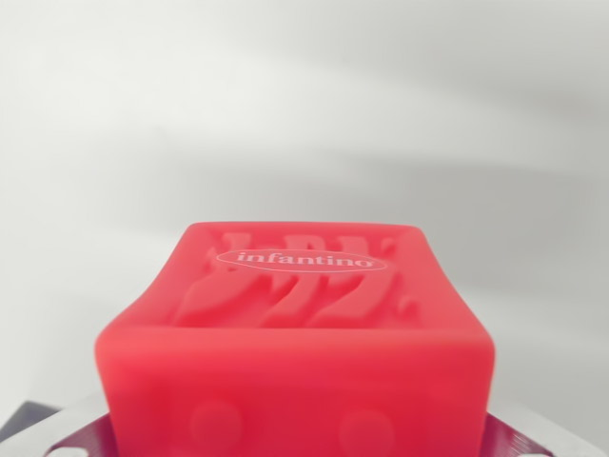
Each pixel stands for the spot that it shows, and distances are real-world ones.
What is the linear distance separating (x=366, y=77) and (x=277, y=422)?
0.159m

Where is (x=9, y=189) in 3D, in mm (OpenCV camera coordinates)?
(-133, -18, 214)

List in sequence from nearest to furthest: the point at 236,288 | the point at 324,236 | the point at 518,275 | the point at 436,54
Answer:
the point at 236,288
the point at 324,236
the point at 436,54
the point at 518,275

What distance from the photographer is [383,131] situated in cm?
20.5

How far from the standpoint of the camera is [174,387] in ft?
0.231

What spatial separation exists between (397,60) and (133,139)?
116mm

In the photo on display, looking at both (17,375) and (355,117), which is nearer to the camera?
(355,117)

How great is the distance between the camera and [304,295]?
82 millimetres

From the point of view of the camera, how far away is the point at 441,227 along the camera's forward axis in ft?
0.711

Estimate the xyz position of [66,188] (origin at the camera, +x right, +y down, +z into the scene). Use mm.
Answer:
(-108, -18, 213)

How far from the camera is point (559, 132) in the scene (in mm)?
205

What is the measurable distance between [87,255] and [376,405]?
188 mm

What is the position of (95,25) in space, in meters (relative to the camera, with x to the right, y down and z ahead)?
(-0.087, -0.082, 0.195)

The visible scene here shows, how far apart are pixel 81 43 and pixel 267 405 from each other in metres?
0.183

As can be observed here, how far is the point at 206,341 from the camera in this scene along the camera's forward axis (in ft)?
0.229

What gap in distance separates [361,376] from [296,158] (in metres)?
0.149

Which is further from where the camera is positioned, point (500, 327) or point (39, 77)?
point (500, 327)

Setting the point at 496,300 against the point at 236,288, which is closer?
the point at 236,288

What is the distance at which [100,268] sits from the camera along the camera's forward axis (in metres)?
0.224

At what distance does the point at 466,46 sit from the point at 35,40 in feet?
0.572

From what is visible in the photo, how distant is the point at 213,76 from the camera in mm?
200

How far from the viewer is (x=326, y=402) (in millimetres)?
72

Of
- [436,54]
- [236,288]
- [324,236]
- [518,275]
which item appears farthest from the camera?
[518,275]
